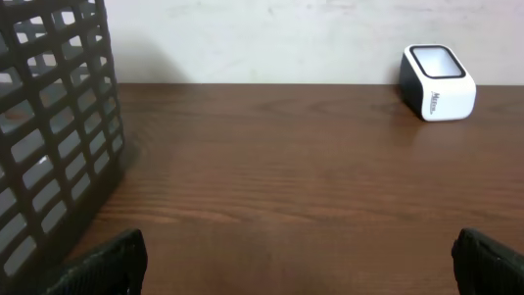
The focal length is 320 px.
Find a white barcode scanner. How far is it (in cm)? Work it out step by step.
Position in the image: (437, 84)
Endpoints: (400, 82), (474, 82)
Size in pixels = 474 - 400 = 74 px
Physical size ≈ 11.5 cm
Depth = focal length × physical size / size in pixels = 320 × 11.5 / 74 = 49.7 cm
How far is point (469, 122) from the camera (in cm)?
49.6
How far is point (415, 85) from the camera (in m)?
0.500
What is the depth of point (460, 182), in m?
0.372
